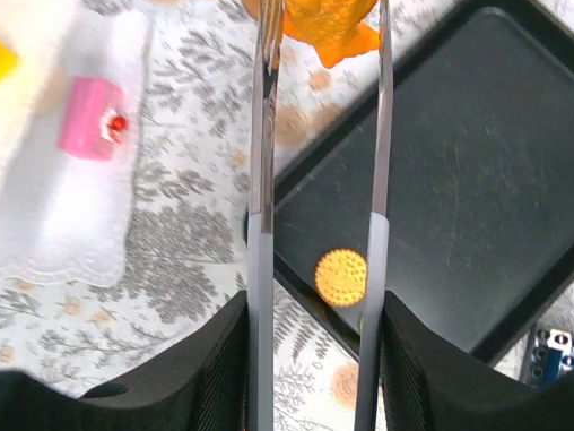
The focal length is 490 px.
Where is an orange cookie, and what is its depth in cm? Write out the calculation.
Location: (342, 266)
Edges: (340, 249), (340, 307)
Size in the image = 307 - 249 = 58 px
Actual size: about 4.9 cm
Distance = focal length * actual size / size in the image = 490 * 4.9 / 58 = 41.4 cm
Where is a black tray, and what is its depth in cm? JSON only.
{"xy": [535, 149], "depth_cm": 44.4}
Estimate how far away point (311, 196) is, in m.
0.44
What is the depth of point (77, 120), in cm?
41.0
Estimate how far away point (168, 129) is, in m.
0.44
